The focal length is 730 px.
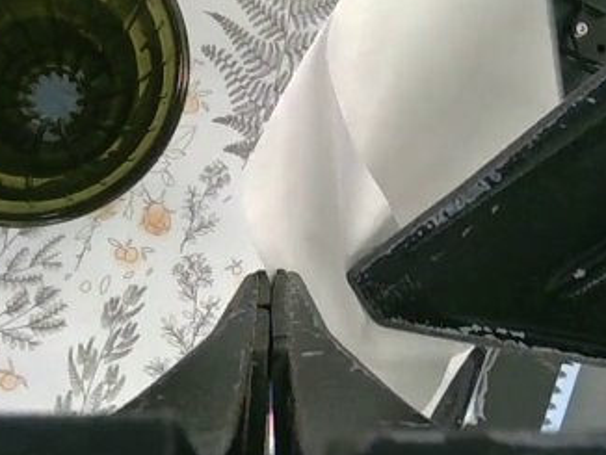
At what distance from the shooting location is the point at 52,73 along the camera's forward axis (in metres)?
0.30

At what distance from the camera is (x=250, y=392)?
3.45 inches

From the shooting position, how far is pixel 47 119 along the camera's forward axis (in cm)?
29.8

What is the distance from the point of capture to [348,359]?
0.324 ft

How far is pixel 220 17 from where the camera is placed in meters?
0.44

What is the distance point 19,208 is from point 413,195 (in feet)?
0.44

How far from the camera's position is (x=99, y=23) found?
26.5 cm

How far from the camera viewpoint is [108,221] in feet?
1.41

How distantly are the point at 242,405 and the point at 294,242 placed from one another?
73mm

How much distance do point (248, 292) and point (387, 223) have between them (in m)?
0.04

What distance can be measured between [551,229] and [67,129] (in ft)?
0.71

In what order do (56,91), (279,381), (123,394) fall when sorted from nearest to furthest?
(279,381)
(56,91)
(123,394)

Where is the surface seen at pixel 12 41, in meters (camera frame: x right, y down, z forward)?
(-0.113, -0.072, 0.275)

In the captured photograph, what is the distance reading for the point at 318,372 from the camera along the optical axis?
94mm

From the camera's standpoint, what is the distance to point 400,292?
5.21 inches

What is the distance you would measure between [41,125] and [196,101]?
6.22 inches

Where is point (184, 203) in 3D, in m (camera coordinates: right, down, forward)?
(-0.072, -0.015, 0.440)

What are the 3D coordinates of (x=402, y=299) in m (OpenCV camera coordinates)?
(0.018, 0.013, 0.132)

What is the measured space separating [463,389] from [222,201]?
0.20 metres

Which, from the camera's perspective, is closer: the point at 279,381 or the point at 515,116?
the point at 279,381

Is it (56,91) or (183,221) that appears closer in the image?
(56,91)

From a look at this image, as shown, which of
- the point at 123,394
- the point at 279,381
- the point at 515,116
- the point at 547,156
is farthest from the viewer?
the point at 123,394
